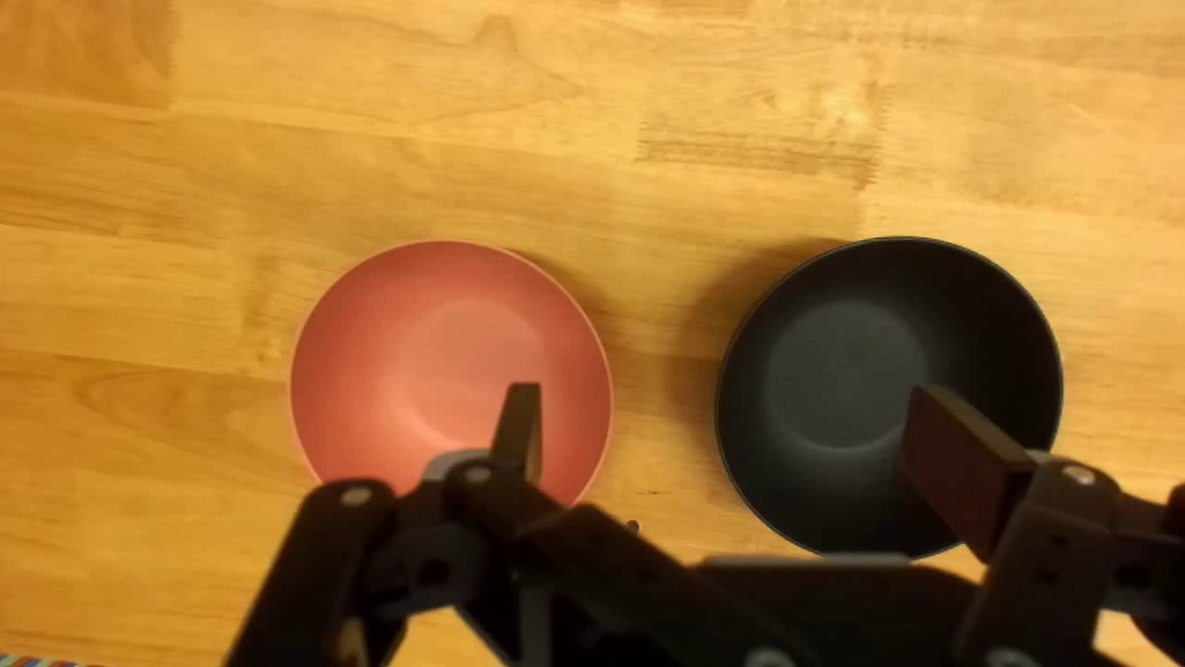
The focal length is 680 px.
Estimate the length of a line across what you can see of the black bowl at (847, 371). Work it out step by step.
Actual size ≈ 17.5 cm
Edge pixels: (764, 522), (1004, 270)
Size in the image = √((1004 - 764)² + (522 - 270)²) = 348 px
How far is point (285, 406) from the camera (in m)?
0.425
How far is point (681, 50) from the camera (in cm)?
37.3
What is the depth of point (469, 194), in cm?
39.3
